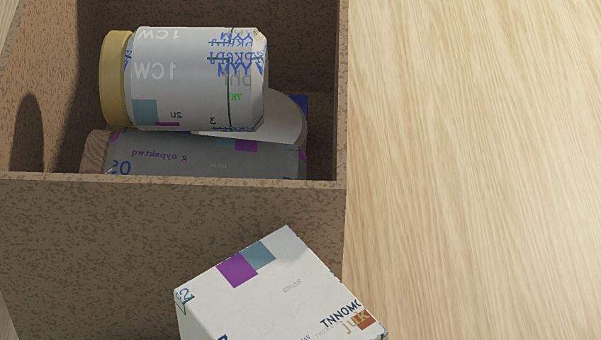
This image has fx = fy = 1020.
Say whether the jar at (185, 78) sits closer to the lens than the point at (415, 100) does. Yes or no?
yes
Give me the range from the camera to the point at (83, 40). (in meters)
It's 0.760 meters away.
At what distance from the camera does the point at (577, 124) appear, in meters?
Roughly 0.855 meters.
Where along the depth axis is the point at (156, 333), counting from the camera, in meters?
That's 0.627 meters.
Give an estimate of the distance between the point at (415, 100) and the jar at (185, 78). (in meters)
approx 0.322 meters
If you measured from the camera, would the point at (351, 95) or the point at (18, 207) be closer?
Closer: the point at (18, 207)
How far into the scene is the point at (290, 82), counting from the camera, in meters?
The depth is 0.868 meters.
